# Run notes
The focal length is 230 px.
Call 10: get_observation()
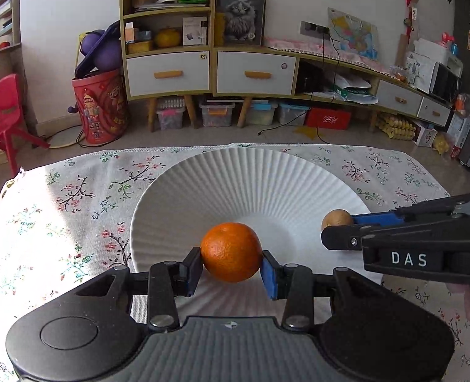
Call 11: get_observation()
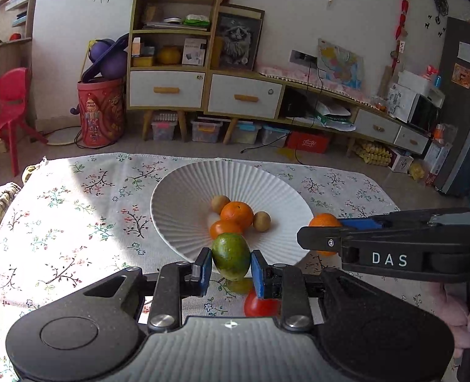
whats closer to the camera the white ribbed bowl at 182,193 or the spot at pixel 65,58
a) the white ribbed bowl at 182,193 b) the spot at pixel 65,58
a

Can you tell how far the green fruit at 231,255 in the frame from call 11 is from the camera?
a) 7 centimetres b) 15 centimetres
b

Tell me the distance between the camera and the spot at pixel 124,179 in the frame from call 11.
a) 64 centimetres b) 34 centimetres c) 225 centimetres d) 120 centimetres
b

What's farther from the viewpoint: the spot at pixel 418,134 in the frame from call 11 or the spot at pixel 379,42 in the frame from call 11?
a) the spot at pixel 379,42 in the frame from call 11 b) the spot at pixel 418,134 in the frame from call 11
b

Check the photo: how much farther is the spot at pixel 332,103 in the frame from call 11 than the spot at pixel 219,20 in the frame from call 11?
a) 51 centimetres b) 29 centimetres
b

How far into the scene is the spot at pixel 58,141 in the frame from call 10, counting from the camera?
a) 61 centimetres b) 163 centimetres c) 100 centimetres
c

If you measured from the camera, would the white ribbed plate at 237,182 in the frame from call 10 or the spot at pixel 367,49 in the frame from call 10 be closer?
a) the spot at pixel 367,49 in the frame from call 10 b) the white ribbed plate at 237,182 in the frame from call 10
b

